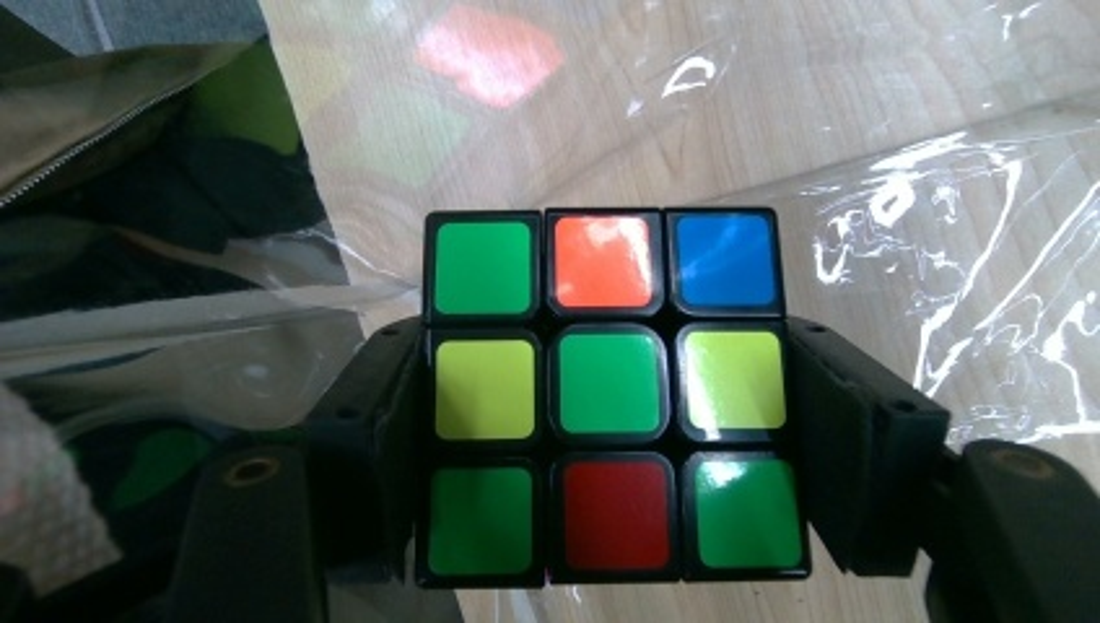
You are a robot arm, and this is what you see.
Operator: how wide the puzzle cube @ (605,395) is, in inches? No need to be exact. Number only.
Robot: 2
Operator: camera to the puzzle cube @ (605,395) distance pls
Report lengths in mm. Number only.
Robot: 87
